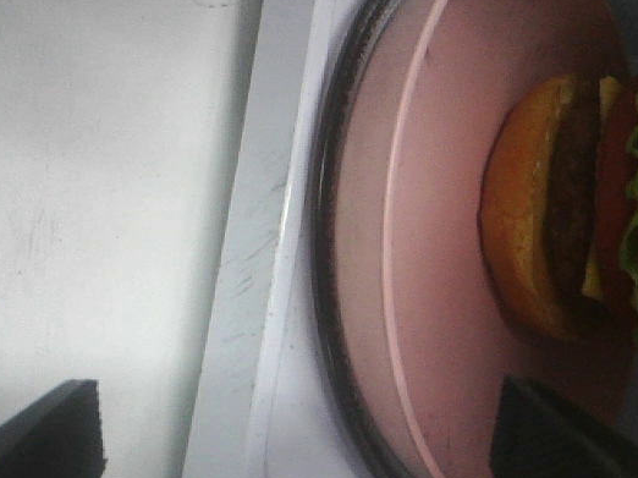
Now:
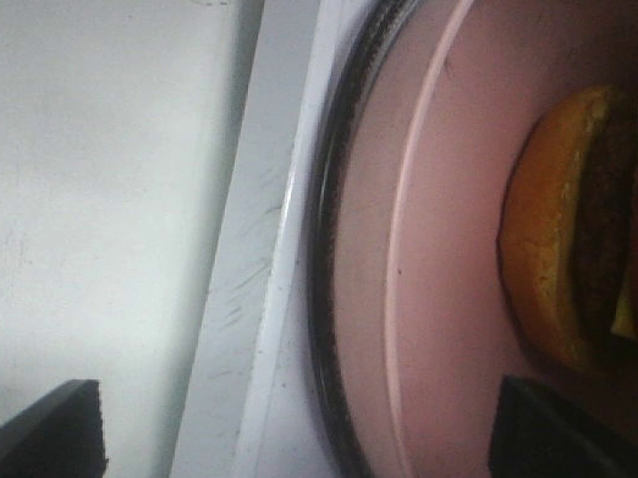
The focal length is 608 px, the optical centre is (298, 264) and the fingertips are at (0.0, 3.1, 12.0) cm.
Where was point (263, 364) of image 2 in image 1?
[273, 326]
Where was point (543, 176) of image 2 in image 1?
[517, 156]
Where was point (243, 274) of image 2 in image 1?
[253, 246]
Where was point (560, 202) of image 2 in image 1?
[532, 178]
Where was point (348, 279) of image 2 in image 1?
[348, 244]
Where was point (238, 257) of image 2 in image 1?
[248, 231]
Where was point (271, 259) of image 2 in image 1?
[278, 231]
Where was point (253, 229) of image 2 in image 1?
[260, 205]
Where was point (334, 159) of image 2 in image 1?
[331, 140]
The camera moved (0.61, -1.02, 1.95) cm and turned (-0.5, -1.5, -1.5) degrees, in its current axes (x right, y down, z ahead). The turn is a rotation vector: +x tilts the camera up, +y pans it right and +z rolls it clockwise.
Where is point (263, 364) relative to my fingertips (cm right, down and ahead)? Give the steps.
Match in image 1: (273, 326)
Lens distortion: small
Corrected for the turn = (273, 326) rotated by (0.5, 1.5, 1.5) degrees = (287, 320)
Disparity in y = 320 − 364 = -44 px
Pixels from centre = 320 − 264 = 56 px
Depth = (focal length × move down − pixels from centre × move ahead) / disparity = (608 × (-1.02) − 56 × 1.95) / (-44) = (-620.16 − 109.2) / (-44) = -729.36 / (-44) = 16.6 cm
Right of the camera = (x − centre x) × depth / focal length = (263 − 298) × 16.6 / 608 = -1.0 cm
Down from the camera = (y − centre y) × depth / focal length = (364 − 264) × 16.6 / 608 = 2.7 cm
Offset = (right, down, depth) − fingertips = (-1.0, 2.7, 16.6) − (0.0, 3.1, 12.0) = (-1.0, -0.4, 4.6) cm
Between the fingers? no
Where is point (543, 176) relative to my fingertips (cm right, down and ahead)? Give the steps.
Match in image 1: (517, 156)
Lens distortion: small
Corrected for the turn = (517, 156) rotated by (0.5, 1.5, 1.5) degrees = (538, 155)
Disparity in y = 155 − 176 = -21 px
Pixels from centre = 155 − 264 = -109 px
Depth = (focal length × move down − pixels from centre × move ahead) / disparity = (608 × (-1.02) − (-109) × 1.95) / (-21) = (-620.16 − (-212.55)) / (-21) = -407.61 / (-21) = 19.4 cm
Right of the camera = (x − centre x) × depth / focal length = (543 − 298) × 19.4 / 608 = 7.8 cm
Down from the camera = (y − centre y) × depth / focal length = (176 − 264) × 19.4 / 608 = -2.8 cm
Offset = (right, down, depth) − fingertips = (7.8, -2.8, 19.4) − (0.0, 3.1, 12.0) = (7.8, -5.9, 7.4) cm
Between the fingers? no
